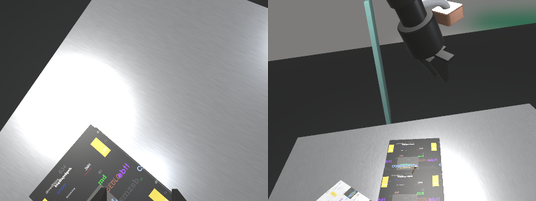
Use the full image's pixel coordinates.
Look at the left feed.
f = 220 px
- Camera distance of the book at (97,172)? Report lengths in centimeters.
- approximately 36.5 centimeters
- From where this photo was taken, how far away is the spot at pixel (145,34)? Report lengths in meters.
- approximately 0.460 meters
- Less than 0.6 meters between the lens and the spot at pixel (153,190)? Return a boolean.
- true
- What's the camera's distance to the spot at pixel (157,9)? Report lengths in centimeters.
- approximately 47.2 centimeters
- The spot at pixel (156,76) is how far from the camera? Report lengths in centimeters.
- approximately 43.2 centimeters
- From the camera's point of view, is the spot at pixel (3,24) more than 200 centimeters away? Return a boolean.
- false
